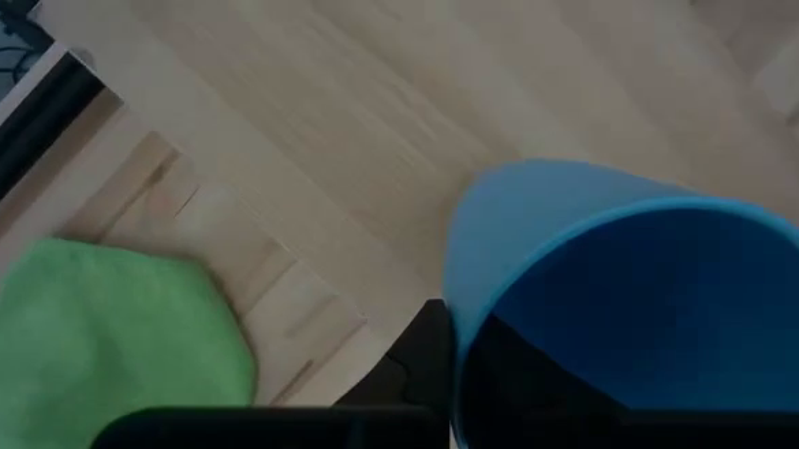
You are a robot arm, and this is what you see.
- Right or left: which way to slide the gripper toward the bright blue cup at (664, 285)? Reply in plain English.
- Easy: right.
- Can you confirm the green cloth at (108, 335) lies to the right of the end effector?
- nope
- Would the hand remain short of the green cloth at (108, 335) following a 28 centimeters forward move along its axis?
- nope
- the depth at the bright blue cup at (664, 285)? Reply in plain English.
- That's 13.4 centimeters.
